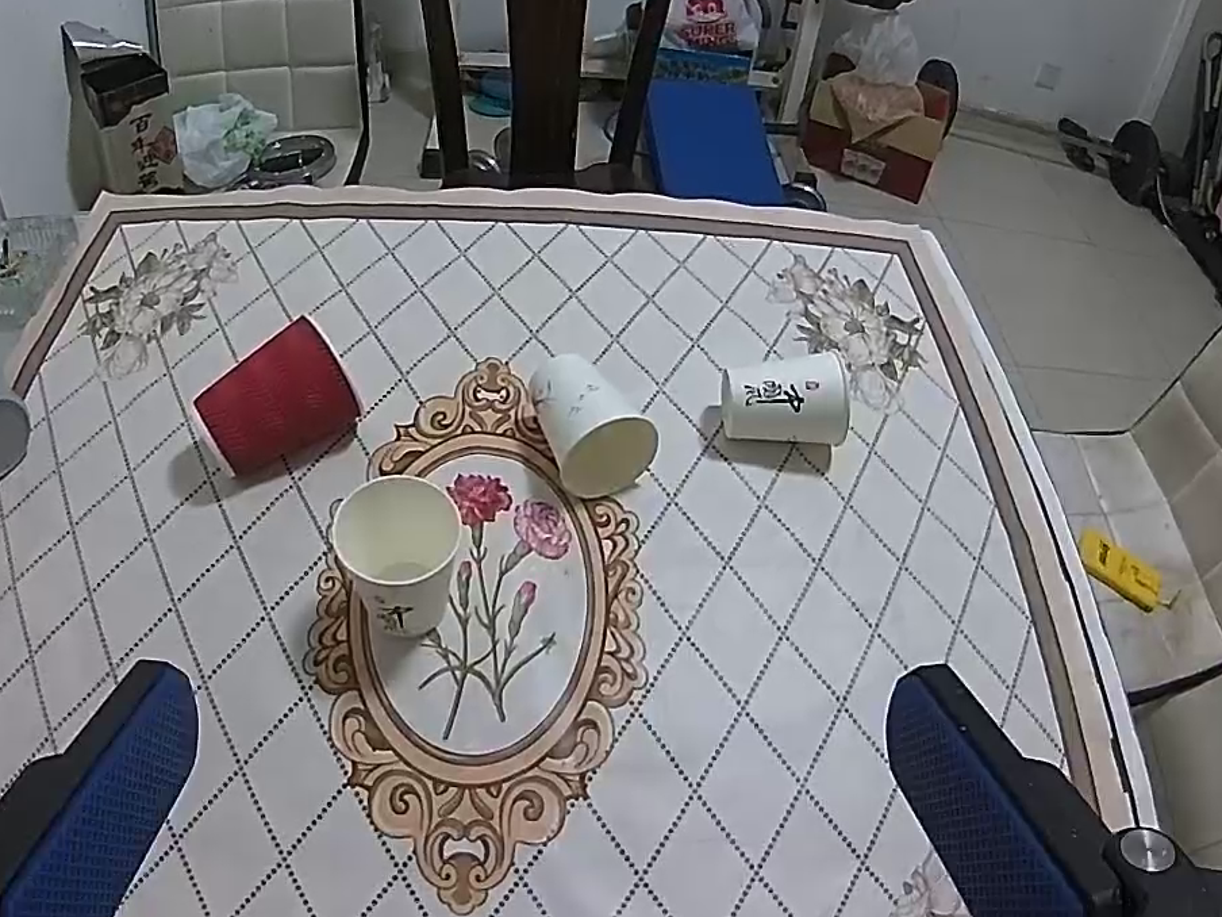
**How wide is the red cup at pixel (287,399), for grasping purposes? Round it. Say it as you would aloud.**
Eleven centimetres

**Please work out how wide the white paper cup at pixel (602,442) is. Round it. Say it as you would aloud.**
Six centimetres

**What distance separates the red cup at pixel (287,399) from the plain white cup at pixel (392,534)? Round it. Say it as you would aloud.**
Fourteen centimetres

**Give me a length estimate for the white paper cup at pixel (602,442). Round it. Say it as you would aloud.**
Ten centimetres

**I need to know which is nearer the camera, the plain white cup at pixel (392,534) or the white paper cup at pixel (602,442).**
The plain white cup

